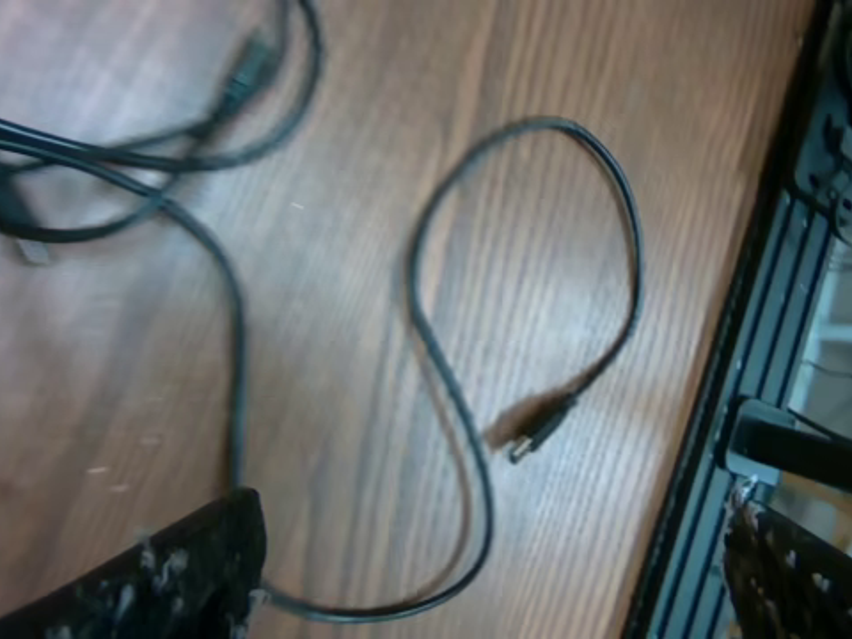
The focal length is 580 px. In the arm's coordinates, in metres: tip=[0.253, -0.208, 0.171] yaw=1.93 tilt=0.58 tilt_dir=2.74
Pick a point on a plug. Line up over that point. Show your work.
Plug: pixel (544, 419)
Spot straight below the gripper: (336, 376)
Gap right in the picture ≈ 0.103 m
Gap up in the picture ≈ -0.027 m
Picture right, in the arm's axes = (cos(yaw), sin(yaw)) = (cos(1.93), sin(1.93)) = (-0.352, 0.936)
Picture up, in the arm's axes = (-sin(yaw), cos(yaw)) = (-0.936, -0.352)
Move = gap right × picture right + gap up × picture up = 0.103 × (-0.352, 0.936) + (-0.027) × (-0.936, -0.352) = (-0.011, 0.106) m
New position = tip + move = (0.253, -0.208) + (-0.011, 0.106) = (0.242, -0.102) m
Length of the move = √((-0.011)² + 0.106²) = 0.107 m
Already lined up (within 0.02 m)? 0.107 ≥ 0.02, so no
